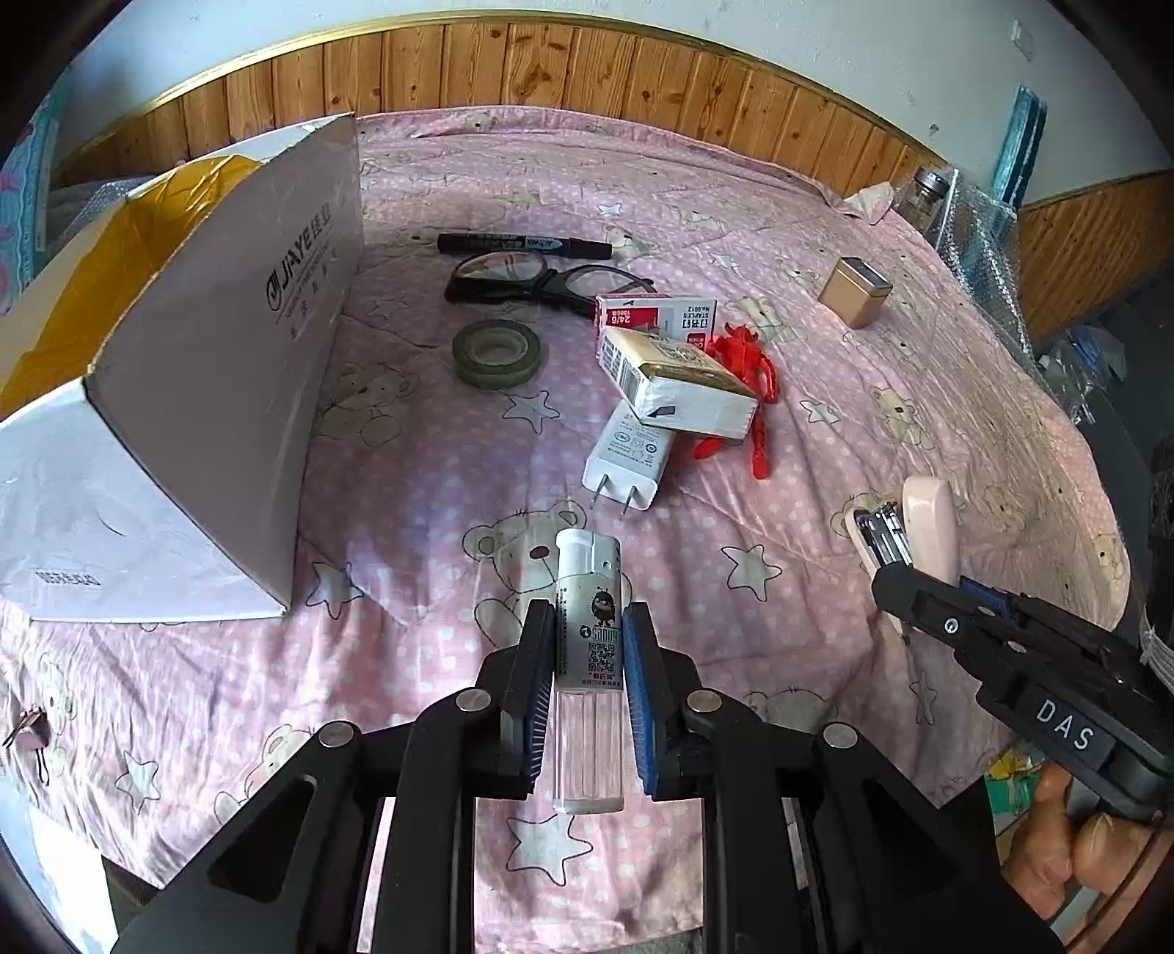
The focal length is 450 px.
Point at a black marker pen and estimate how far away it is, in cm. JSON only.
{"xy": [525, 244], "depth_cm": 29.8}
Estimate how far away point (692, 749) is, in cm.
7.1
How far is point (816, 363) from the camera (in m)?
0.28
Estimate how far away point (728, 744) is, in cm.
6.7
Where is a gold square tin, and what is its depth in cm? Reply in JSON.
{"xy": [855, 292], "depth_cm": 31.3}
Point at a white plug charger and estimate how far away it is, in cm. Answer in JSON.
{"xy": [632, 459], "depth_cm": 18.2}
